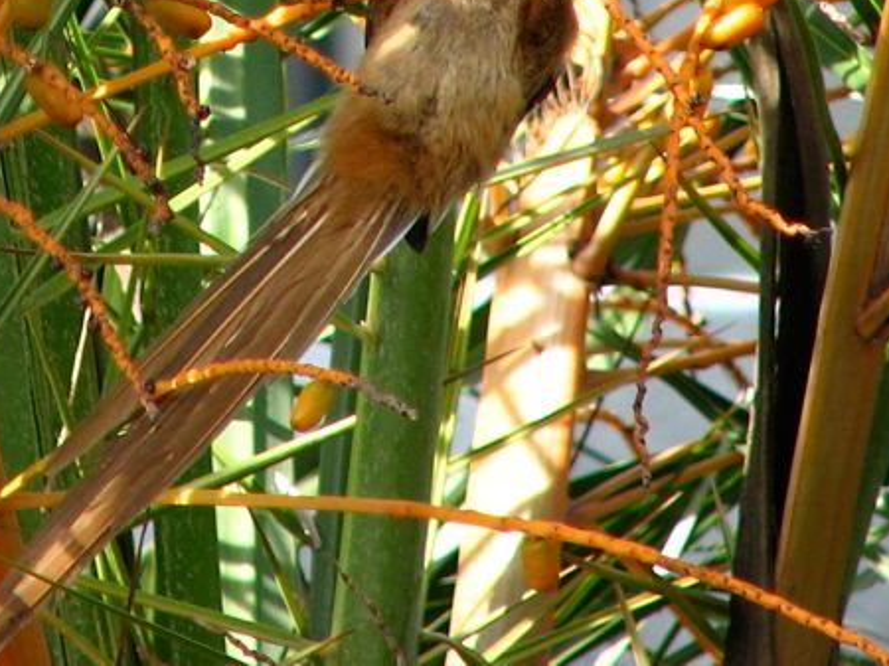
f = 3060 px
In camera coordinates, the yellow fruit at (739, 14) has a depth of 94.3 cm.
The depth of the orange branching stem at (279, 368) is 87.0 cm.
